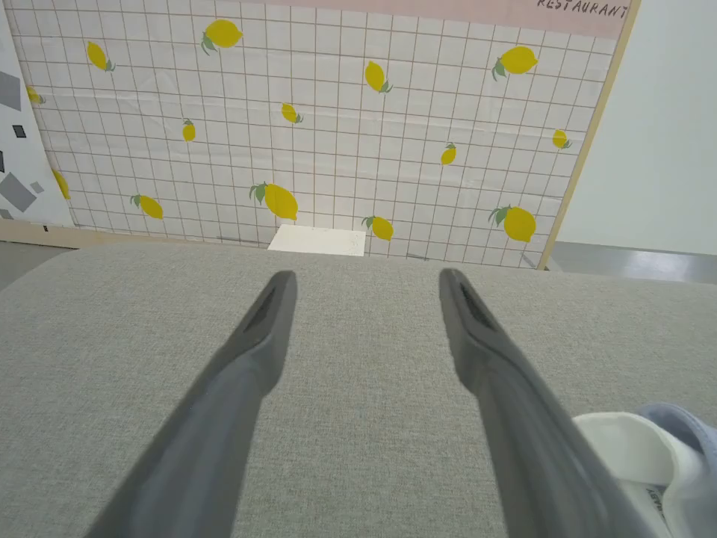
distance camera the point at column 16, row 93 Looking through the camera, the point at column 16, row 93 is about 77.4 cm away.
distance camera the point at column 399, row 213 The estimated depth of the point at column 399, row 213 from the camera is 90.4 cm.
What's the range from the camera to the point at column 572, row 79? The z-distance from the camera to the point at column 572, row 79 is 72.8 cm.
